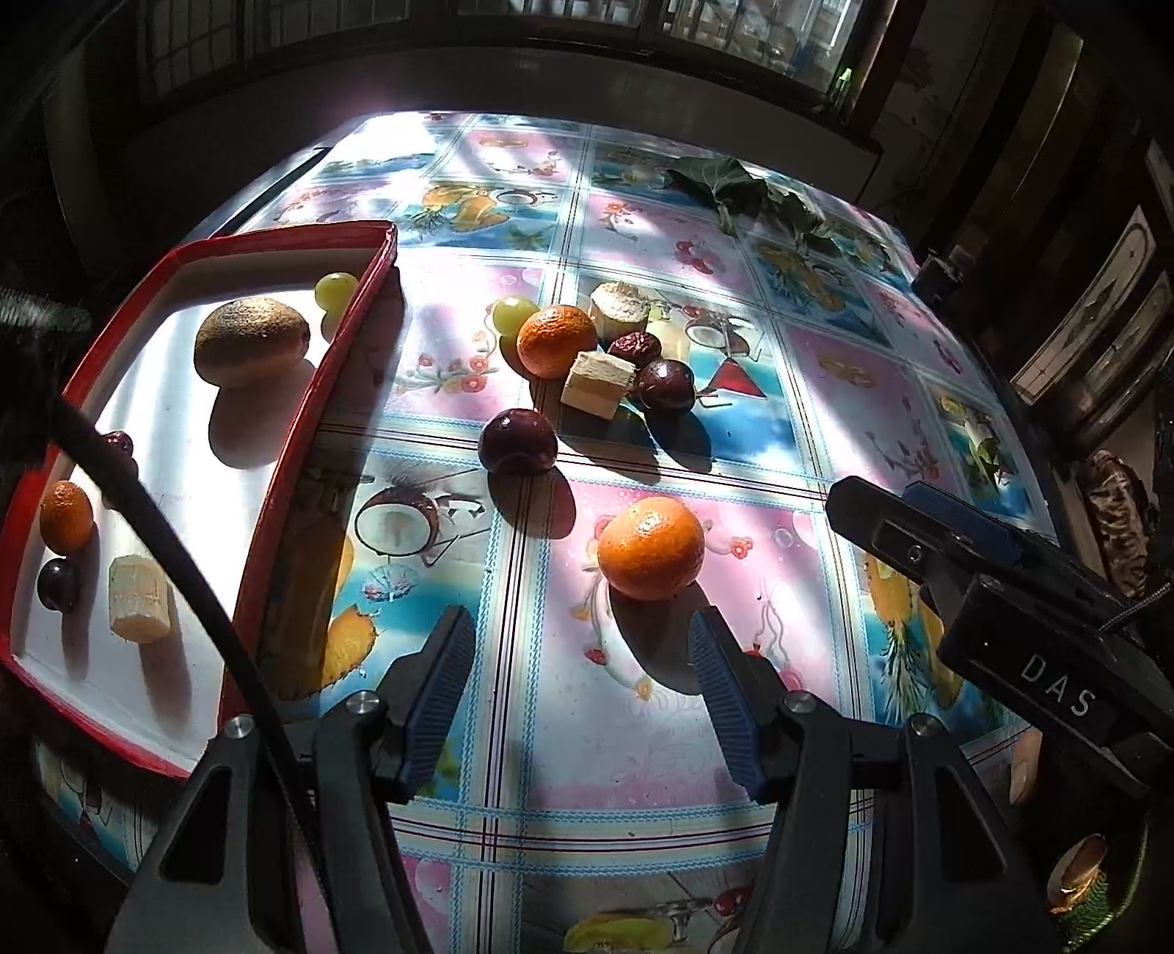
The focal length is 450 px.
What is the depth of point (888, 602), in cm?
18.1
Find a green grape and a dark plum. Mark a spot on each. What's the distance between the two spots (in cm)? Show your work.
Green grape: pixel (511, 312), depth ≈ 21.0 cm
Dark plum: pixel (519, 442), depth ≈ 16.6 cm
Offset across the image ≈ 7.2 cm
Depth offset = 21.0 - 16.6 = 4.4 cm
Total distance = sqrt(offset across the image^2 + depth offset^2) = sqrt(7.2^2 + 4.4^2) = 8.4 cm
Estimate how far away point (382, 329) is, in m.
0.214
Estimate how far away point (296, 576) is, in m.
0.145
